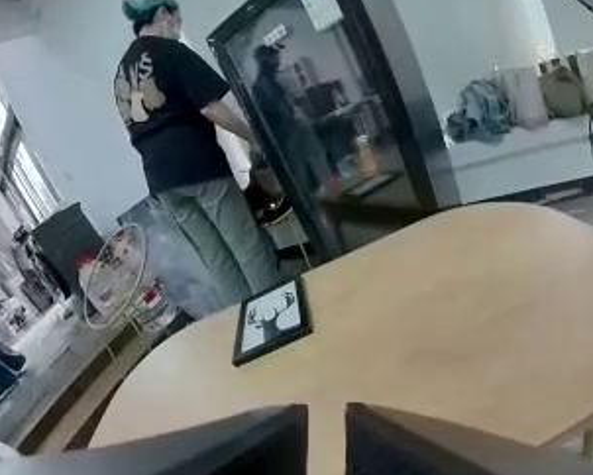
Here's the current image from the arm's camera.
How far is the spot at pixel x=63, y=124 from me, looking through this camera? In m, please. Tell me briefly.
Looks like 2.173 m.
How far is the spot at pixel x=126, y=57 from me, looking through this camera? In m, please. Tell me briefly.
Looks like 1.003 m.
How far is the table at x=484, y=305 from me, looking through this camera? In m, please. Tell me briefly.
Looks like 0.339 m.
